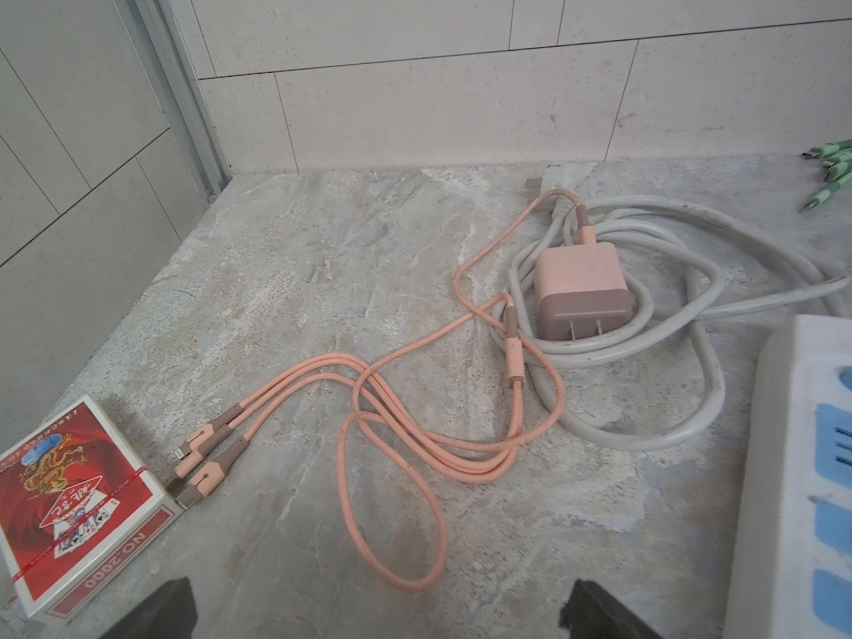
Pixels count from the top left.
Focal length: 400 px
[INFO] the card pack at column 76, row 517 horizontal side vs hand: left
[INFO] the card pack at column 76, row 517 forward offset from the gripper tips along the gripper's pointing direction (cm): 6.3
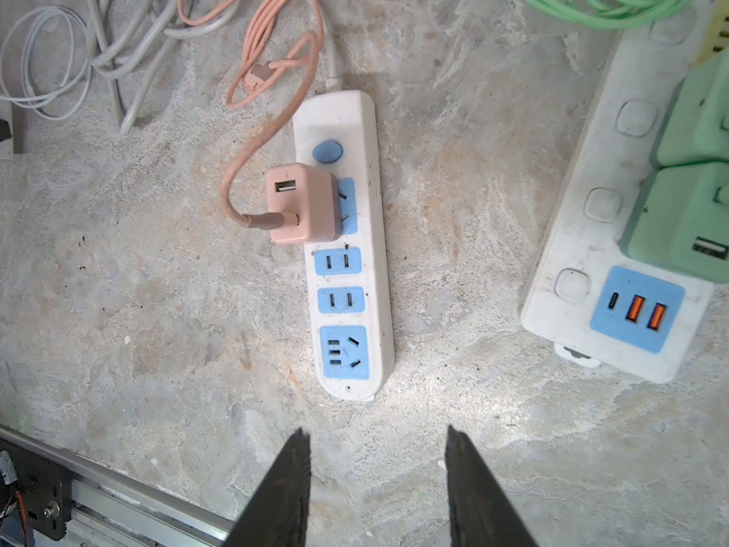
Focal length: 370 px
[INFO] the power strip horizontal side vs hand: left
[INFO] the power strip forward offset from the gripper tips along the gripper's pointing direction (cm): 15.0
